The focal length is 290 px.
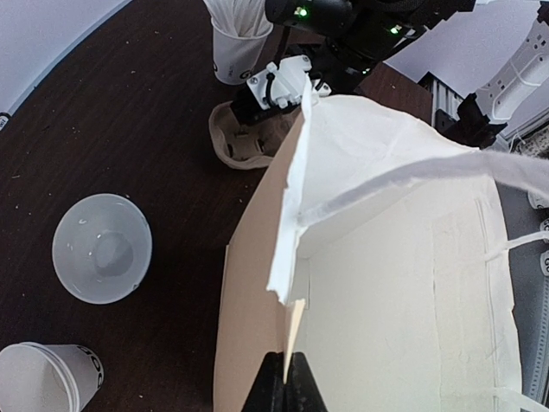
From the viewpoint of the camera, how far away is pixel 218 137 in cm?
36.1

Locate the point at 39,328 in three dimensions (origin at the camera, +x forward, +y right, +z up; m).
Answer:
(0.262, -0.299, -0.151)

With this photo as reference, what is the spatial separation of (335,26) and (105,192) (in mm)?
332

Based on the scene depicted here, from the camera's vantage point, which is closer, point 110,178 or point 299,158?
point 299,158

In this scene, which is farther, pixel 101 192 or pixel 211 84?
pixel 211 84

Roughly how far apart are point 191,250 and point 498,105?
1.667ft

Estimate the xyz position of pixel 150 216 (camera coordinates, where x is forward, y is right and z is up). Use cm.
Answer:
(34.8, -15.7, -1.3)

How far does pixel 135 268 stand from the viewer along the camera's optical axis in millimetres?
287

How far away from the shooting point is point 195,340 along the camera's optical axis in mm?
311

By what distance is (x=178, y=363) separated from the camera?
296 mm

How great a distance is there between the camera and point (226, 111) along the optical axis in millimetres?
382

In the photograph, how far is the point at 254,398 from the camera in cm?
6.3

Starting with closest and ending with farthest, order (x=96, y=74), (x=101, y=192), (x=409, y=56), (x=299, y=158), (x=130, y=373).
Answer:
(x=299, y=158) < (x=130, y=373) < (x=101, y=192) < (x=96, y=74) < (x=409, y=56)

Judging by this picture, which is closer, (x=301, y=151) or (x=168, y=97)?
(x=301, y=151)

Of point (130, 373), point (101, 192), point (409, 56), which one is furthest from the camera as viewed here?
point (409, 56)

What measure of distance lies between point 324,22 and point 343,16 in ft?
0.052

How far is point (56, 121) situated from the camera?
0.356 metres

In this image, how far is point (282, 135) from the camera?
372mm

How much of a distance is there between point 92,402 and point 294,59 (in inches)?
17.92

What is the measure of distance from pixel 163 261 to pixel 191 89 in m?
0.269

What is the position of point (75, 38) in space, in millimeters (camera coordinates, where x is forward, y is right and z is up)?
(421, -395, 334)

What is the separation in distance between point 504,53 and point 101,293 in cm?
85.2

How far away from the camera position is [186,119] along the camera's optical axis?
406mm
